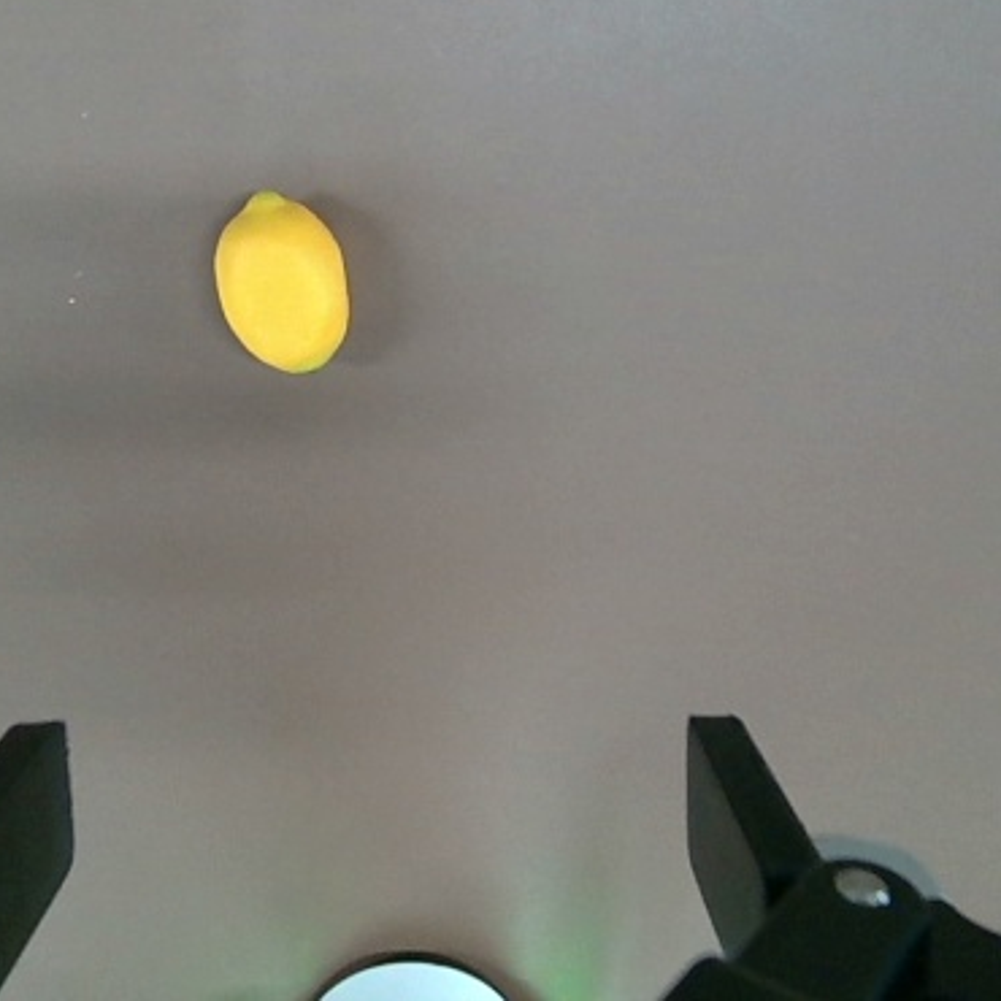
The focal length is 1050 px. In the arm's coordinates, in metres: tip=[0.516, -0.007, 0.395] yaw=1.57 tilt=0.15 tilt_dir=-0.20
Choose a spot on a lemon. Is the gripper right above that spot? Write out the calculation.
Lemon: pixel (274, 263)
Spot straight below the gripper: (439, 274)
Gap right in the picture ~ -0.076 m
Gap up in the picture ~ 0.016 m
Picture right, in the arm's axes = (cos(yaw), sin(yaw)) = (cos(1.57), sin(1.57)) = (0.001, 1.000)
Picture up, in the arm's axes = (-sin(yaw), cos(yaw)) = (-1.000, 0.001)
Move = gap right * picture right + gap up * picture up = -0.076 * (0.001, 1.000) + 0.016 * (-1.000, 0.001) = (-0.016, -0.076) m
Goal = tip + move = (0.516, -0.007) + (-0.016, -0.076) = (0.500, -0.083) m
Length of the move = sqrt((-0.016)**2 + (-0.076)**2) = 0.078 m
Lined up (within 0.02 m)? 0.078 >= 0.02, so no
